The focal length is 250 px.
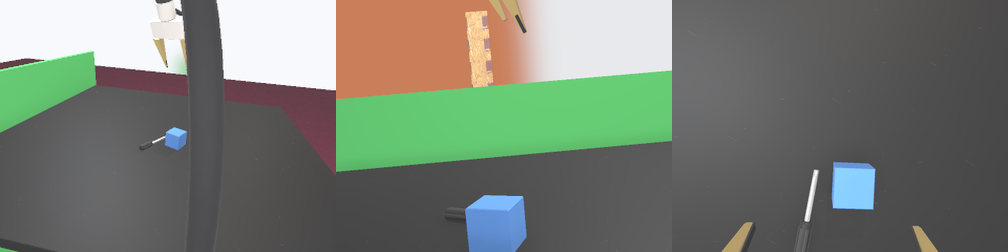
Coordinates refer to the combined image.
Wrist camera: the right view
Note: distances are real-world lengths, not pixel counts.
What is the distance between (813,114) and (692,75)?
0.652 ft

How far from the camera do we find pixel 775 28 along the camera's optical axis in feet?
1.327

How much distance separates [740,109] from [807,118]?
0.348 feet

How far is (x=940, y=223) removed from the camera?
42.2cm

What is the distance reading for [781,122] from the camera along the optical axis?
40.5cm

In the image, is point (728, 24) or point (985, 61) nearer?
point (728, 24)

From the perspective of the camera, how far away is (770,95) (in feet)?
1.324

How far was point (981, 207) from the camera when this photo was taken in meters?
0.426

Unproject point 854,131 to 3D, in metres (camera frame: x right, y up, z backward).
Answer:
(0.024, -0.010, -0.412)

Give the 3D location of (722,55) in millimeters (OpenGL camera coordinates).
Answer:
(-188, 112, -399)

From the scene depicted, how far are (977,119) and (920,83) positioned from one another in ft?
0.382

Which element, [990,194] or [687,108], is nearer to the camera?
[687,108]

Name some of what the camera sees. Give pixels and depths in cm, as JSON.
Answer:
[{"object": "block", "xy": [853, 185], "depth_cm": 35.4}, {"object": "screwdriver", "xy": [806, 222], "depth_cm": 39.0}]

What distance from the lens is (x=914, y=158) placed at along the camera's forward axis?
0.419m

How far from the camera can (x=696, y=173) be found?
39.6 centimetres

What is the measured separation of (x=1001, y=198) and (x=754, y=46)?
0.485 metres

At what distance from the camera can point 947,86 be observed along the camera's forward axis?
42.3 cm
